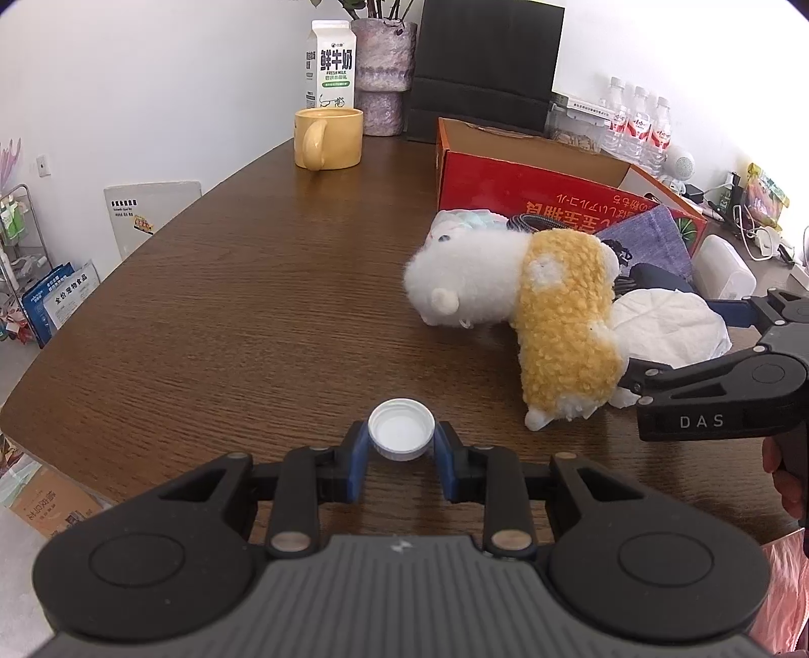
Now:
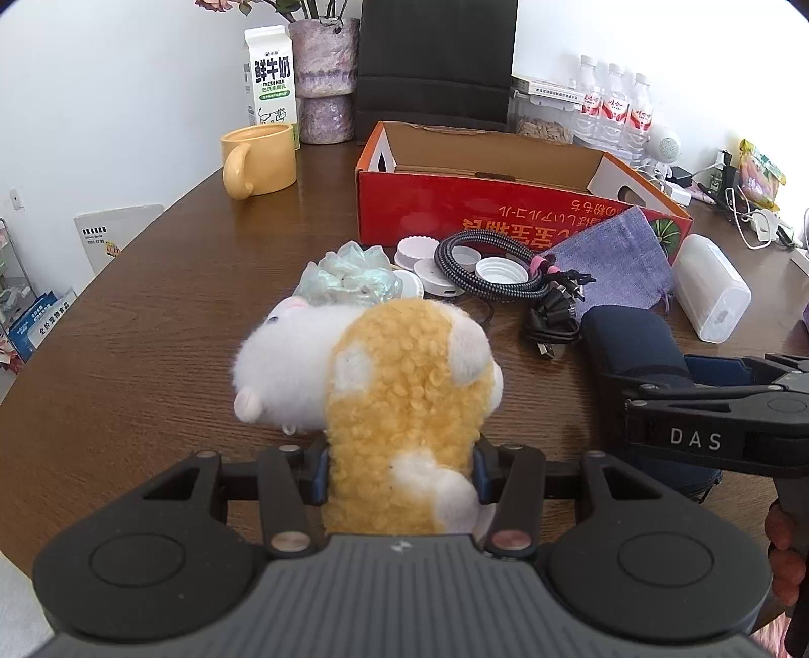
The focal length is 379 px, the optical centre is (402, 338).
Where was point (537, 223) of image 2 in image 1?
[585, 212]
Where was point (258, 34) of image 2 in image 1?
[326, 25]
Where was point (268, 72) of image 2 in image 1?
[332, 62]
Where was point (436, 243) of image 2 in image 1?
[505, 220]
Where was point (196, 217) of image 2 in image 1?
[269, 181]
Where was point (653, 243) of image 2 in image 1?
[675, 235]
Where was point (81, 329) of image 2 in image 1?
[163, 261]
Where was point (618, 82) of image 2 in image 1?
[642, 104]
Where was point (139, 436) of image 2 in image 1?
[252, 345]
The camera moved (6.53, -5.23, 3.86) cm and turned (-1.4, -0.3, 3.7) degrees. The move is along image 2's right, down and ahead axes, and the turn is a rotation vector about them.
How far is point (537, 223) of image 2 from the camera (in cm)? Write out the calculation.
In image 1: (585, 212)
Lens distortion: too large to triangulate
Depth by eye ~ 30.1 cm
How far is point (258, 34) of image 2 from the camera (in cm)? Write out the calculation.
In image 1: (326, 25)
Lens distortion: too large to triangulate
Depth by eye ~ 43.0 cm
